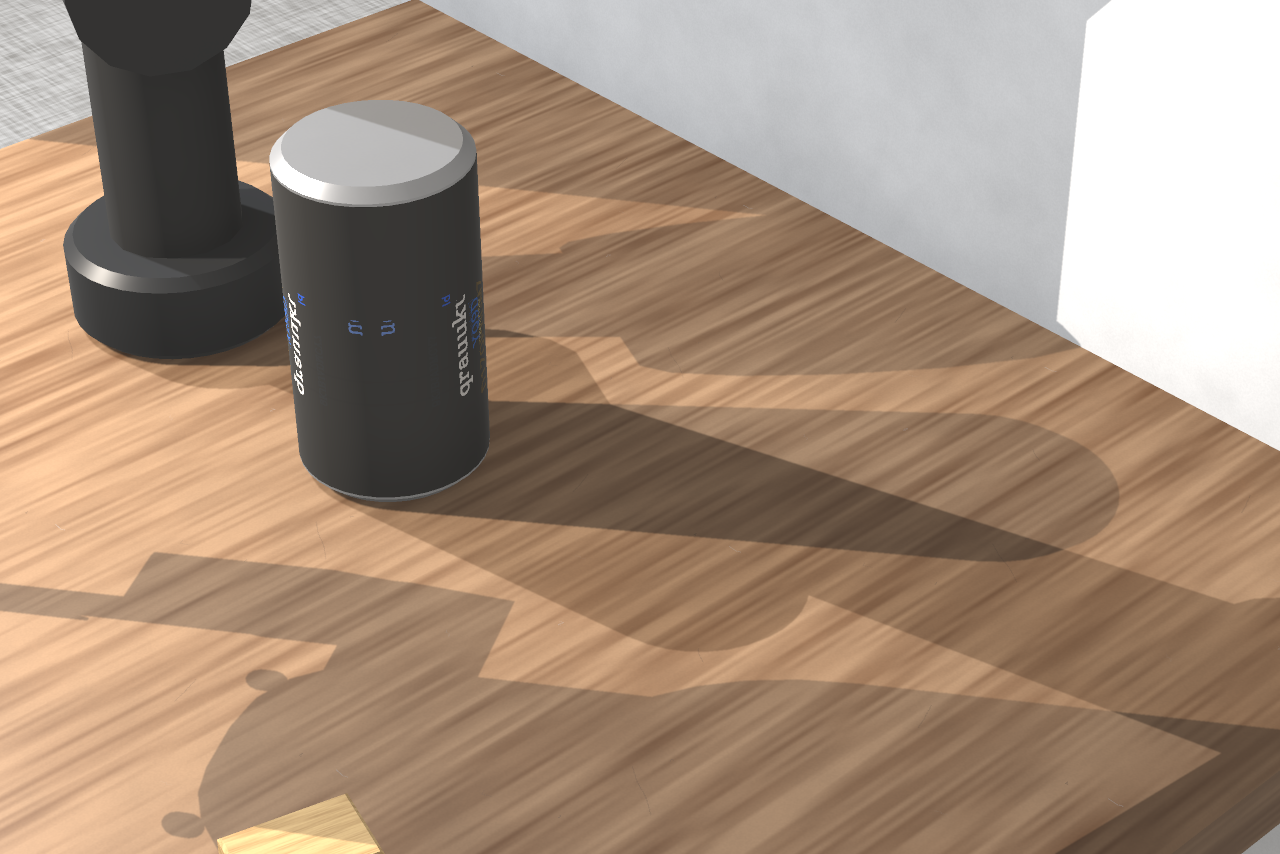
**Question:** Depth estimate for the can @ column 383, row 297, please.
**Answer:** I'd estimate 762 mm.

**Question:** hey which is further back, the spot at pixel column 79, row 314 or the spot at pixel column 318, row 666
**Answer:** It would be the spot at pixel column 79, row 314.

**Question:** ok so the spot at pixel column 1209, row 33 and the spot at pixel column 307, row 76, which one is further away from the camera in this shot
**Answer:** Probably the spot at pixel column 307, row 76.

**Question:** Is the spot at pixel column 395, row 378 less than 1000 mm from the camera? True or false?
**Answer:** true

**Question:** What's the z-distance of the spot at pixel column 241, row 267 from the camera?
**Answer:** 874 mm or so.

**Question:** How far from the camera would you say the spot at pixel column 314, row 464 is?
**Answer:** 814 mm, roughly.

**Question:** I want to know how far the can @ column 383, row 297 is from the spot at pixel column 395, row 378.
**Answer:** That's roughly 31 mm.

